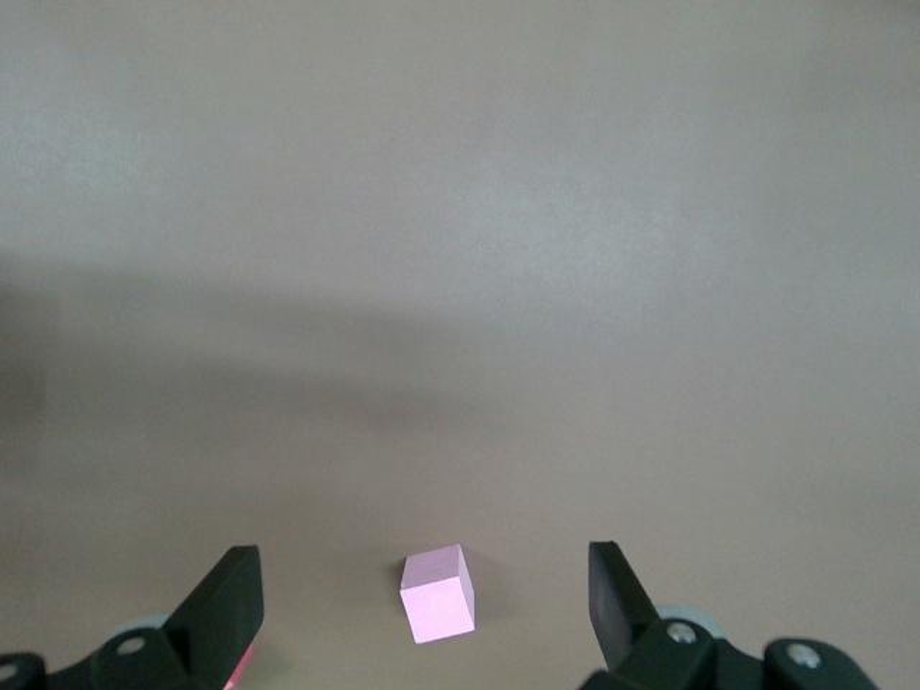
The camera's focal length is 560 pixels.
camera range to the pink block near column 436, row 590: 53 cm
